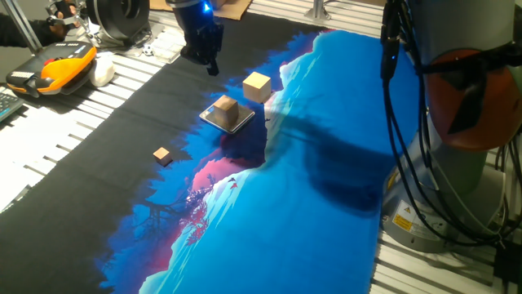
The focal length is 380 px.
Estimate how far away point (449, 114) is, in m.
0.50
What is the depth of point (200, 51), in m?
0.79
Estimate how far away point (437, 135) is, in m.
0.54
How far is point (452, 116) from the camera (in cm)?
50.1
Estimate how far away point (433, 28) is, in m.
0.48
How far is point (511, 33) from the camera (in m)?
0.45
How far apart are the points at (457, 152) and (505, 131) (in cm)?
6.4
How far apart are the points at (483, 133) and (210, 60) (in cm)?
53.5
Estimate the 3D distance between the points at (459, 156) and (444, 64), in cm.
13.5
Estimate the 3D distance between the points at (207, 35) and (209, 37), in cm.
0.7
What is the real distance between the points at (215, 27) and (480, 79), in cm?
53.1
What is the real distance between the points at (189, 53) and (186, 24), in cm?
5.6
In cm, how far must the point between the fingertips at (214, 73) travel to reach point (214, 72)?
1.6
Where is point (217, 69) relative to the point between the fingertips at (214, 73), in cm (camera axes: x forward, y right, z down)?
-1.1, 0.9, -0.9
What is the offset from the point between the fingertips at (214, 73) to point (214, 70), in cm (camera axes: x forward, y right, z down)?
-1.7, 0.4, -0.4
